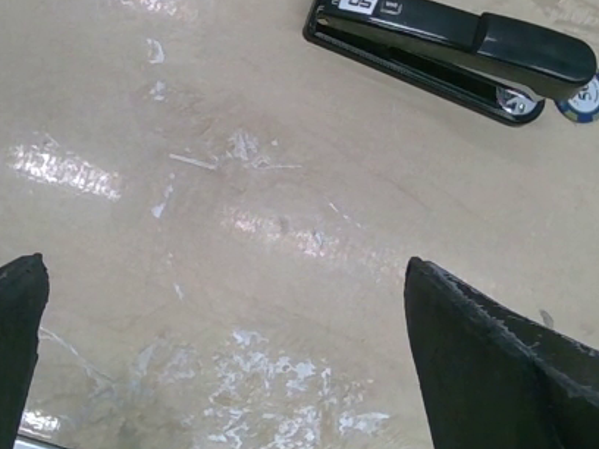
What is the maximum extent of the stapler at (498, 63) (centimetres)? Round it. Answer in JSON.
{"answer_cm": 14}
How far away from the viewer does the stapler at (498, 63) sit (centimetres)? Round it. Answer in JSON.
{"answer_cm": 32}
